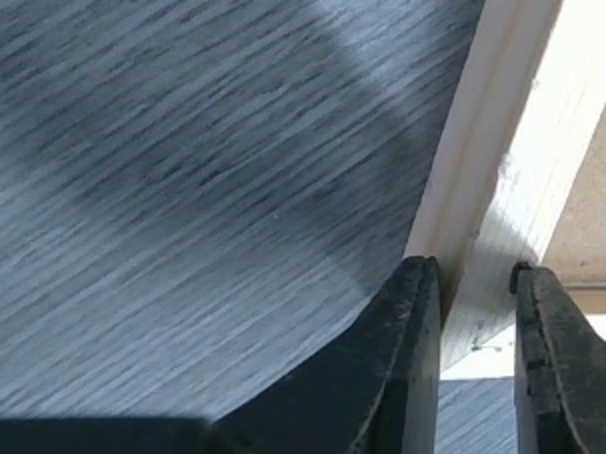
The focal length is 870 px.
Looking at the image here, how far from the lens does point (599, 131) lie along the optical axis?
14.4 centimetres

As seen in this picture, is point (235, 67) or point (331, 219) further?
point (331, 219)

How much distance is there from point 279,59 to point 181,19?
1.6 centimetres

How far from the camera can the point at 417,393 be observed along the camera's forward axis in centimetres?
10.0

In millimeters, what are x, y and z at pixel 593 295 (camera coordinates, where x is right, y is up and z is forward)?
(57, -14, 165)

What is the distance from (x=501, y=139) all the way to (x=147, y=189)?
5.5 cm

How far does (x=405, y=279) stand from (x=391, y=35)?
38mm

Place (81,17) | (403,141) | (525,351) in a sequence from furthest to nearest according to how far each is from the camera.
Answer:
(403,141)
(81,17)
(525,351)

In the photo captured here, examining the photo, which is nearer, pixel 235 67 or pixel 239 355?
pixel 235 67

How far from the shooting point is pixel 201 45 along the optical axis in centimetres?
12.8

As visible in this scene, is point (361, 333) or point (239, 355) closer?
point (361, 333)

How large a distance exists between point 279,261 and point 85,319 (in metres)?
0.032

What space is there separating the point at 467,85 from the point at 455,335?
4.3 centimetres

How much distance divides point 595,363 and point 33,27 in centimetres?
8.4

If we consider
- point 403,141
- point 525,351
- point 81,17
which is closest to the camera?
point 525,351

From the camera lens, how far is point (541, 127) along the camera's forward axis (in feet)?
0.421

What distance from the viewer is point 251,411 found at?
87mm

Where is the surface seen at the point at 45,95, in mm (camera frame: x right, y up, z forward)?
(-34, 18, 128)

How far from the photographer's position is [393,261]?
0.161 meters

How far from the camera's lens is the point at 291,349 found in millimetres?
167

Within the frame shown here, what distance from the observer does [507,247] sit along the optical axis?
14.0cm

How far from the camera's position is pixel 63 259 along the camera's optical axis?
0.143m

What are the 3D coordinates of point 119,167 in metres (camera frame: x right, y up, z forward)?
(-0.026, 0.009, 0.137)
